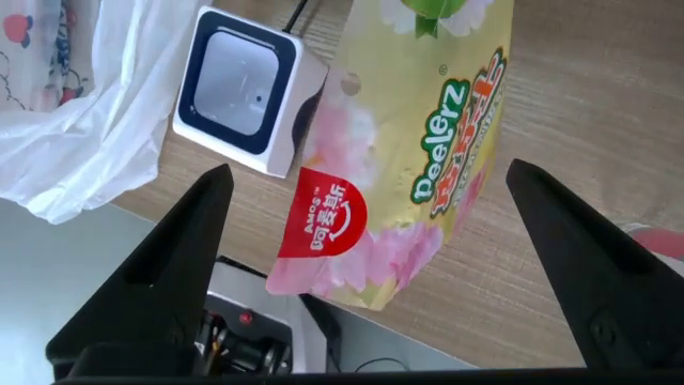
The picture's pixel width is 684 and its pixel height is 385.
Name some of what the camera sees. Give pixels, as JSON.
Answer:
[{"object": "green-and-yellow snack pouch", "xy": [429, 160]}, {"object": "white barcode scanner", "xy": [241, 91]}]

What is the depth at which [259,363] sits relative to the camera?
0.947 meters
